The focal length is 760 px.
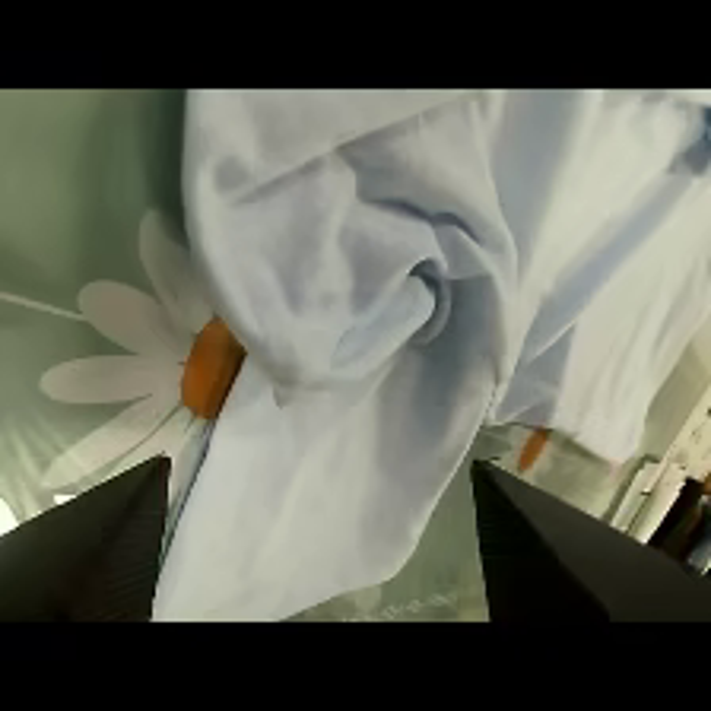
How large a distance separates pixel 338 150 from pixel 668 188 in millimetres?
295

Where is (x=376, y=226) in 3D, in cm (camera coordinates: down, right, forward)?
(-4.7, 1.5, 25.5)

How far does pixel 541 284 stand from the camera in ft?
1.23

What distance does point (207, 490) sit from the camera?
0.821 ft

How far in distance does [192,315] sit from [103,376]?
2.9 cm

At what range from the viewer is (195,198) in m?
0.19

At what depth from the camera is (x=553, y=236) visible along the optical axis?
14.15 inches

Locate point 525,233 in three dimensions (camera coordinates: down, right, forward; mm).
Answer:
(-60, 86, 339)

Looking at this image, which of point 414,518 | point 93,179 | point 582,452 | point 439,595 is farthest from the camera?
point 582,452

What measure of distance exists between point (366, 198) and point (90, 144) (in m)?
0.10

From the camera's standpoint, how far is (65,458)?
19.6cm

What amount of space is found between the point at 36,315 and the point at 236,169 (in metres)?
0.06

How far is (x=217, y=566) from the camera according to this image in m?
0.28

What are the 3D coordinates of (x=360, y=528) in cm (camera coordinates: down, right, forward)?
(7.4, 1.3, 35.1)

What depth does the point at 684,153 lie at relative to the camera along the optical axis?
1.437 feet

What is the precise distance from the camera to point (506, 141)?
292 millimetres

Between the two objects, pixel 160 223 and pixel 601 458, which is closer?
pixel 160 223

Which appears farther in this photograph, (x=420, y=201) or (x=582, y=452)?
(x=582, y=452)

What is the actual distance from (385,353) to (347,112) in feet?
0.34

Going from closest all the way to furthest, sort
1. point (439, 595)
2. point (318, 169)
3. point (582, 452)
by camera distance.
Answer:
1. point (318, 169)
2. point (439, 595)
3. point (582, 452)

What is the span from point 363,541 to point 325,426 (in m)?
0.10

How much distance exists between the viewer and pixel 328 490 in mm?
312

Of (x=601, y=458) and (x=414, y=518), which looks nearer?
(x=414, y=518)
